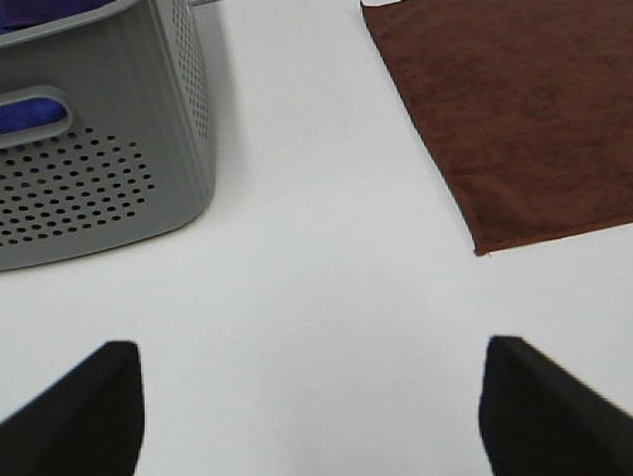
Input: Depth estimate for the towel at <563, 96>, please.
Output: About 54.1 cm from the camera.
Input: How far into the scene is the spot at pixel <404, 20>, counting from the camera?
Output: Around 63.6 cm.
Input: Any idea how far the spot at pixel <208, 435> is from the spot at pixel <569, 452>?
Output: Around 31.9 cm.
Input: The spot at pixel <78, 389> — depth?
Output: Roughly 9.5 cm.
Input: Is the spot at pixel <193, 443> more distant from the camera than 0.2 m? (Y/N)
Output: Y.
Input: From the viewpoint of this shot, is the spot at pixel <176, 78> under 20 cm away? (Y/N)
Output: N.
